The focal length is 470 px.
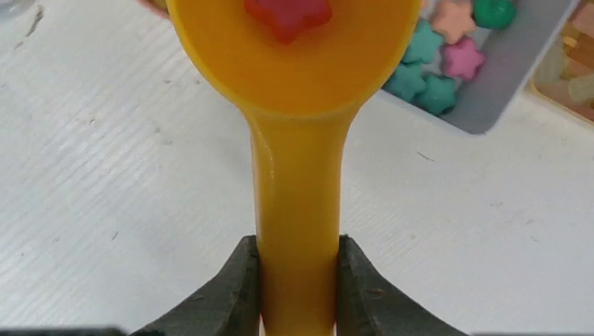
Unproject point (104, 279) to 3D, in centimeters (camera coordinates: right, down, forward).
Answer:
(-12.4, 7.2, 29.8)

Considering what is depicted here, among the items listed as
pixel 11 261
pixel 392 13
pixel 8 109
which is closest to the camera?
pixel 392 13

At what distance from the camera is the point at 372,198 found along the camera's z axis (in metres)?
0.298

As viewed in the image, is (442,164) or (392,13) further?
(442,164)

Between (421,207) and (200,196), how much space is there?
0.143m

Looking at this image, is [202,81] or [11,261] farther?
[11,261]

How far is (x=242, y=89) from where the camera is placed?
107 mm

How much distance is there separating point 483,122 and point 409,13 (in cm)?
13.8

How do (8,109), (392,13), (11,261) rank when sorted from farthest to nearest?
(11,261) > (8,109) > (392,13)

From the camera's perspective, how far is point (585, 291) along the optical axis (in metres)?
0.341

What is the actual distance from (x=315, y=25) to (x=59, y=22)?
191mm

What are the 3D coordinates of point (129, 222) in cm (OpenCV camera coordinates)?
(-10.3, 3.3, 28.7)

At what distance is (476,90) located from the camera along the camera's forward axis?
0.253m

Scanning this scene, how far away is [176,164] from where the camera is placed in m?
0.279

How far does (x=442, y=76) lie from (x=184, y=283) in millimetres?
206

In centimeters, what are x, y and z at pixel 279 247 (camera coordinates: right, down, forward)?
(-0.5, 2.1, 11.9)

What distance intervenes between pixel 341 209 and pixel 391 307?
0.693ft

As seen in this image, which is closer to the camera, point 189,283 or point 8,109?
point 8,109

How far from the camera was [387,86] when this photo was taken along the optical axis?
262mm

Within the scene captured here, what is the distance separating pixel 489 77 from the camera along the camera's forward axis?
24.8 centimetres

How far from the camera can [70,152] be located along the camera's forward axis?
0.270m

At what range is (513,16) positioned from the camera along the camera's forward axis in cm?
25.0

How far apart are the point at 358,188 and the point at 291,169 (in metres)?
0.187
